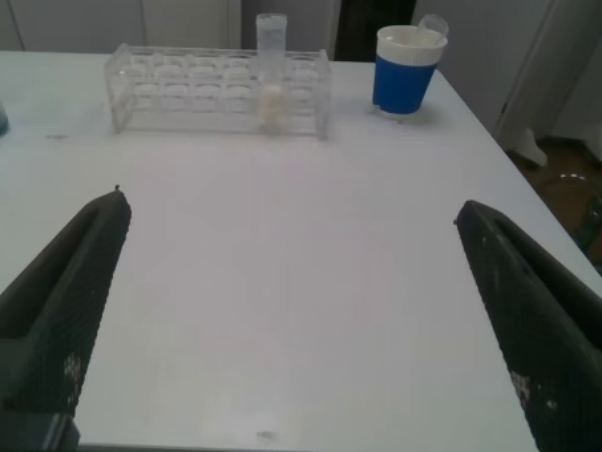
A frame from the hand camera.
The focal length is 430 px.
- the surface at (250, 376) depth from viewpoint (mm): 264
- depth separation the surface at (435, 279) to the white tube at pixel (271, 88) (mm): 122
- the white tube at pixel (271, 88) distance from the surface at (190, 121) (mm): 103
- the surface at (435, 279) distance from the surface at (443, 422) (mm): 113
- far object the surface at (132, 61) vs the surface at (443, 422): surface at (132, 61)
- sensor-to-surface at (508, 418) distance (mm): 263
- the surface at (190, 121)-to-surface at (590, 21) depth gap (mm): 1134
